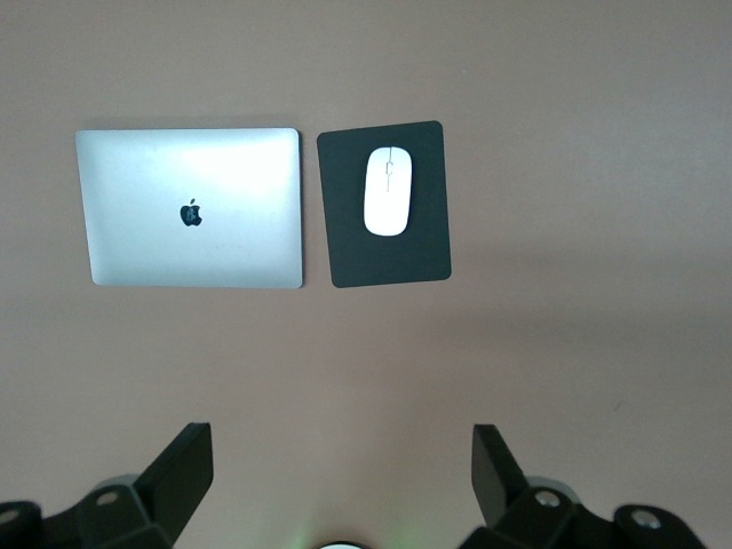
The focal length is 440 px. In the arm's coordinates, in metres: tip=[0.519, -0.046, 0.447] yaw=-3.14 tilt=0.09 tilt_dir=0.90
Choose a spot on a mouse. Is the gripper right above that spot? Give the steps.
Mouse: pixel (387, 195)
Spot straight below the gripper: (380, 272)
Offset right in the image: about 0.009 m
Offset up in the image: about 0.104 m
Image right, in the arm's axes = (cos(yaw), sin(yaw)) = (cos(-3.14), sin(-3.14)) = (-1.000, -0.002)
Image up, in the arm's axes = (-sin(yaw), cos(yaw)) = (0.002, -1.000)
Move = offset right * image right + offset up * image up = 0.009 * (-1.000, -0.002) + 0.104 * (0.002, -1.000) = (-0.009, -0.104) m
Target = tip + move = (0.519, -0.046) + (-0.009, -0.104) = (0.510, -0.150) m
Distance to move = sqrt((-0.009)^2 + (-0.104)^2) = 0.104 m
Lined up (within 0.02 m)? 0.104 >= 0.02, so no
